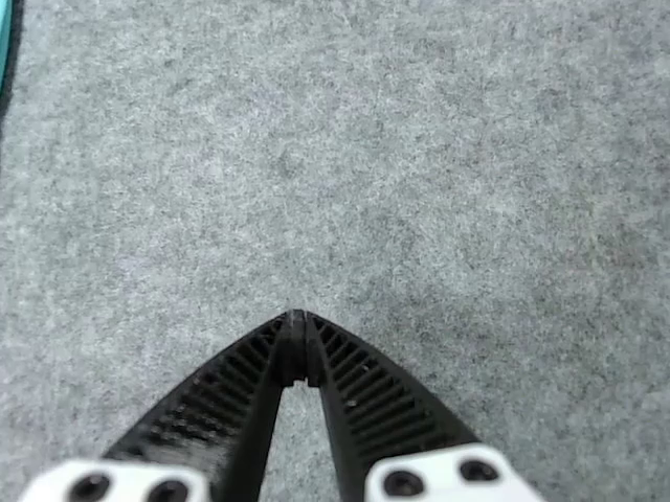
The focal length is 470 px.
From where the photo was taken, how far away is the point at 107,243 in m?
0.182

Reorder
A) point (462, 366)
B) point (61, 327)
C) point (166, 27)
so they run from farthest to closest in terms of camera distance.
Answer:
point (166, 27) → point (61, 327) → point (462, 366)

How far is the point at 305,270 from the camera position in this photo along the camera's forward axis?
165mm

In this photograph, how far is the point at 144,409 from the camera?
160 mm

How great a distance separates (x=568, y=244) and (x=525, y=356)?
39mm

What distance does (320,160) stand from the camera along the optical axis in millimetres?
177

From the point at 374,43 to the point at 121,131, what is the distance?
0.108 meters

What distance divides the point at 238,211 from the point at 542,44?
0.128m

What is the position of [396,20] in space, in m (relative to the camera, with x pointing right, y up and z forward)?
(0.029, 0.089, 0.189)

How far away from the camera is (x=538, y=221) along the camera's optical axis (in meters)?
0.156

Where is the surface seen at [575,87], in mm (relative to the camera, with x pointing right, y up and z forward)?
(89, 56, 168)

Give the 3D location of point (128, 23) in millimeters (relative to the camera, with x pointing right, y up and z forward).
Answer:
(-86, 98, 211)

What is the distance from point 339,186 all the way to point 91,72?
12.3 centimetres

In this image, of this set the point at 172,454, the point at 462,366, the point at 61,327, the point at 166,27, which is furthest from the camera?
the point at 166,27

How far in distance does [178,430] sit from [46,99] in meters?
0.180

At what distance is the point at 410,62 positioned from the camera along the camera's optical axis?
0.598ft

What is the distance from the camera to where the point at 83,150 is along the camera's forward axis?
195mm

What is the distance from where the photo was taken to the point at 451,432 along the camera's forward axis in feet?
0.274

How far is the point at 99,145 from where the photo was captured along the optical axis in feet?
0.638

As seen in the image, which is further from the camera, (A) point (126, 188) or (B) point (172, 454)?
(A) point (126, 188)

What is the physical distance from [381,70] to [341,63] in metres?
0.016

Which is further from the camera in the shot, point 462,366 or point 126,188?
point 126,188
